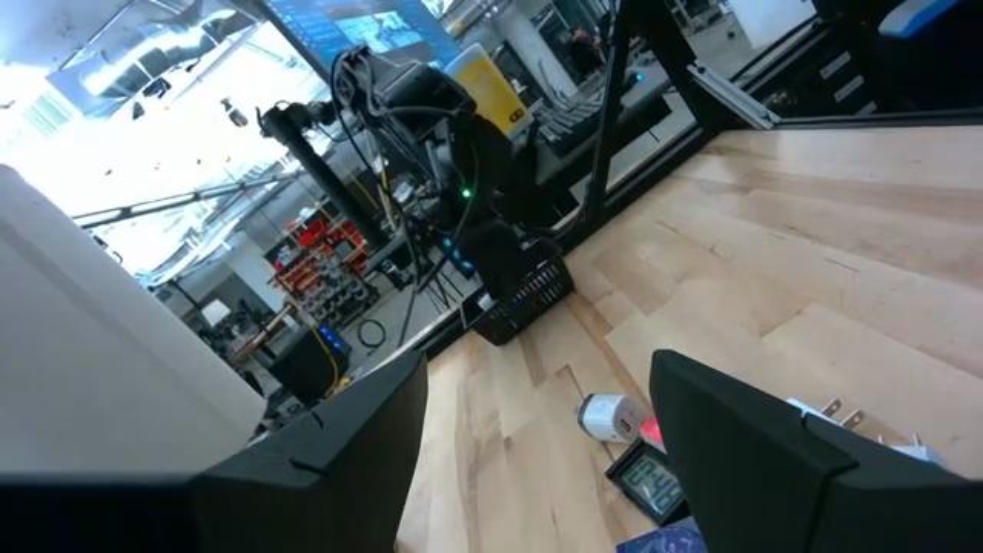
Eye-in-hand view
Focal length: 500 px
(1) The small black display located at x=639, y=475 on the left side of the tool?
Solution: no
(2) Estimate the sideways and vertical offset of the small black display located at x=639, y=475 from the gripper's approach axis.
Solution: right: 7.7 cm, down: 15.9 cm
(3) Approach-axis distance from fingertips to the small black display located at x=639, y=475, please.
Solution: 14.8 cm
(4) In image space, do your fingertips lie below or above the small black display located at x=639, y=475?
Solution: above
